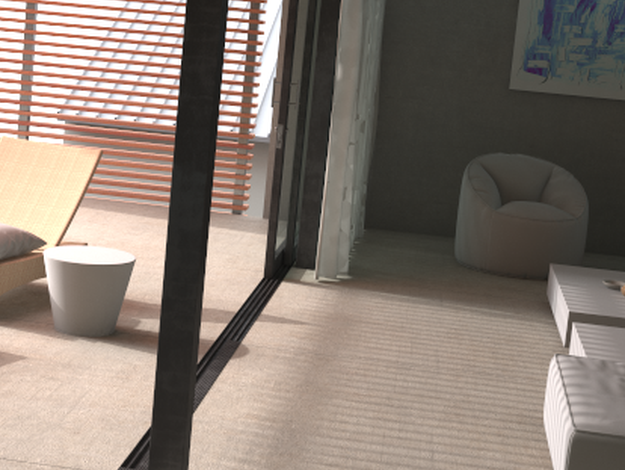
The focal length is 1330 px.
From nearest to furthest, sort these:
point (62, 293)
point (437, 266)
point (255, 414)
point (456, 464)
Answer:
point (456, 464)
point (255, 414)
point (62, 293)
point (437, 266)

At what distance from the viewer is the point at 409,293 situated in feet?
27.8

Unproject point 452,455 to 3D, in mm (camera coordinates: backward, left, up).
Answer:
(-5440, -558, -883)

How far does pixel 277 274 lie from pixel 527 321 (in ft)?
5.43

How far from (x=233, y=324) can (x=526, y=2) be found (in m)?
4.50

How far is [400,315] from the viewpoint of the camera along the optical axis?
7.86m

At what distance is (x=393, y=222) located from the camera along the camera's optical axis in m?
10.9

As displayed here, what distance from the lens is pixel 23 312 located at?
23.3 feet

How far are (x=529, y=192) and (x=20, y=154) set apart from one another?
3850 millimetres

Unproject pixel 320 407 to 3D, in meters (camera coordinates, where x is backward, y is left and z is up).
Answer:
(-5.90, -0.03, -0.75)

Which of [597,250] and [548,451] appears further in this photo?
[597,250]

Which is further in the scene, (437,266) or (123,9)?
(123,9)

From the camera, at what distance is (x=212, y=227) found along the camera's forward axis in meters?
10.3

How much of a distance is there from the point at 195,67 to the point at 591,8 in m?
6.65

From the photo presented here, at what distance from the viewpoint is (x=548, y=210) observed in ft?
30.9

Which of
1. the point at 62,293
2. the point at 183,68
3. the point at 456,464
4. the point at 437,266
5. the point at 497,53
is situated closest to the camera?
the point at 183,68

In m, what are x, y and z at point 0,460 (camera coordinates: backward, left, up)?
(-4.90, 1.15, -0.83)

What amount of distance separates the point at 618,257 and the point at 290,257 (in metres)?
3.06

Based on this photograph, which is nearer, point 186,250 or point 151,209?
point 186,250

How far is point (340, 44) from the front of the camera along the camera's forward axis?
8358 mm

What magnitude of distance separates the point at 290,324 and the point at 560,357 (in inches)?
83.8

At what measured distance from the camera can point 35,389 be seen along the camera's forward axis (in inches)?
228

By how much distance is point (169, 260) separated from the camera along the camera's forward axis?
178 inches
